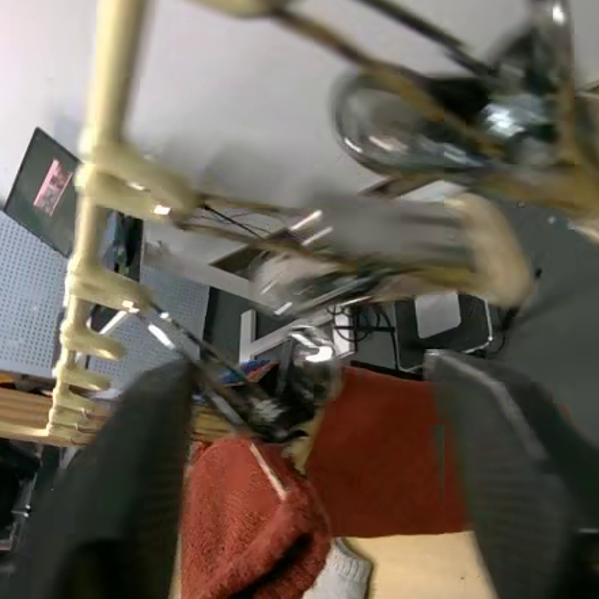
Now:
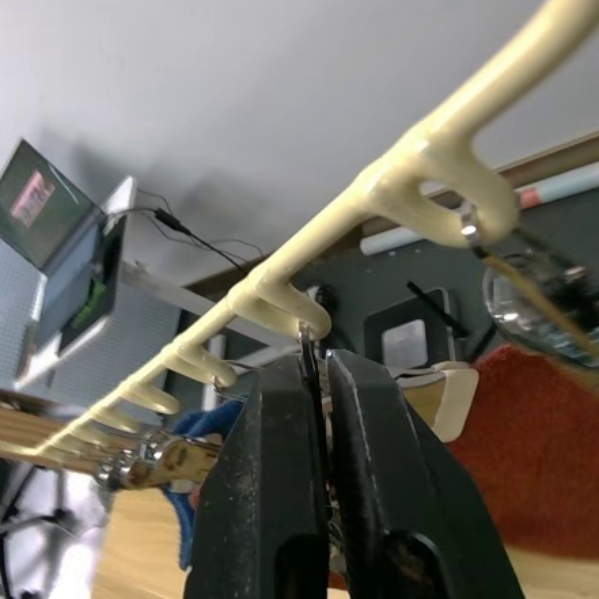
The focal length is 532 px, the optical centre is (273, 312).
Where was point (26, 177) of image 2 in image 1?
[44, 165]
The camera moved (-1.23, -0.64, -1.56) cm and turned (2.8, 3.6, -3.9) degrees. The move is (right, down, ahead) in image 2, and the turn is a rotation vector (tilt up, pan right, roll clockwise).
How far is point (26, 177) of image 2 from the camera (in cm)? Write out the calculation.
Same point in image 1: (44, 165)
Lens distortion: small
Without the rotation = (44, 165) rotated by (-2.8, -3.6, 3.9) degrees = (17, 172)
Shift in x = 17 - 26 = -9 px, too small to triangulate
Depth: about 120.7 cm
